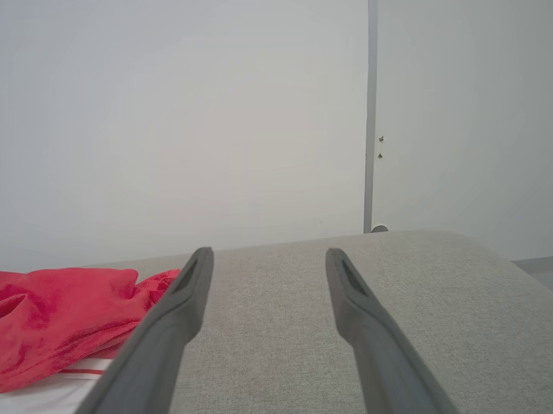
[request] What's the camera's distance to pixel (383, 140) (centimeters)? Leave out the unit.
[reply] 66.1
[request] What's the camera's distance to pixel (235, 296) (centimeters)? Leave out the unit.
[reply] 35.5
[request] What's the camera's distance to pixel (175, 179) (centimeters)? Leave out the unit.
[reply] 59.7
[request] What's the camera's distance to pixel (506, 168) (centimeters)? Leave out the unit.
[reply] 69.9
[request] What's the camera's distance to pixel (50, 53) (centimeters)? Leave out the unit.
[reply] 49.1
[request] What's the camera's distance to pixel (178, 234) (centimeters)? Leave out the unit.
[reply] 64.0
